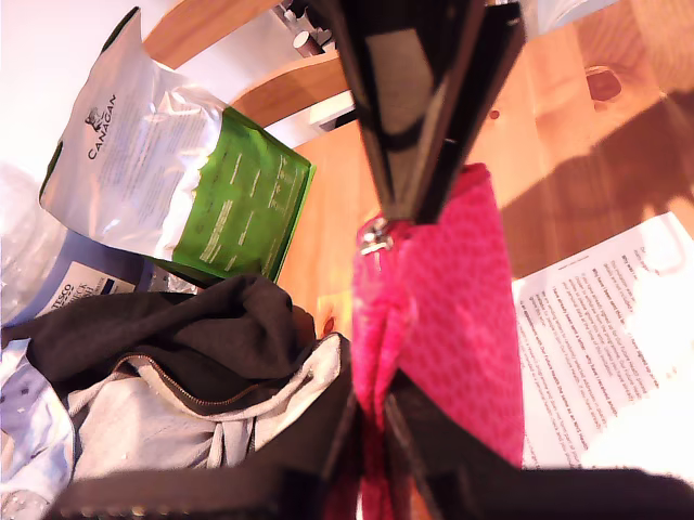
<question>I need to know: is the spot at column 123, row 81 over 60 centimetres from the camera? True or false?</question>
<answer>False</answer>
<question>Let me know the depth of the spot at column 401, row 329.</question>
<answer>About 10.2 centimetres</answer>
<question>Give the depth of the spot at column 80, row 129 relative to the camera.</question>
<answer>About 39.8 centimetres</answer>
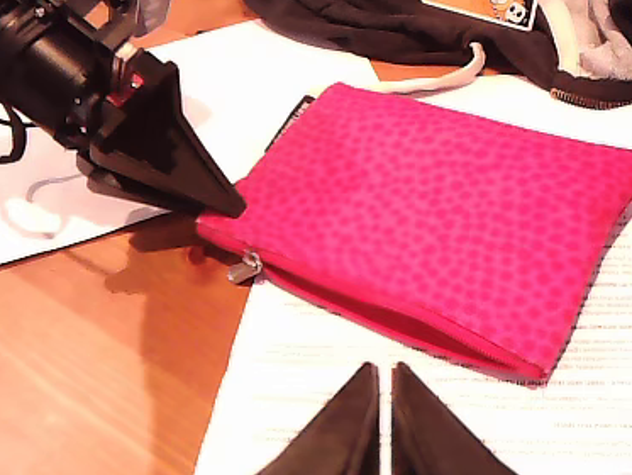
<question>I need to know: is the spot at column 173, row 318 over 20 centimetres from the camera? True or false?</question>
<answer>True</answer>
<question>Let me know the depth of the spot at column 473, row 343.</question>
<answer>About 33.1 centimetres</answer>
<question>Give the depth of the spot at column 527, row 204 relative to the camera.</question>
<answer>About 35.7 centimetres</answer>
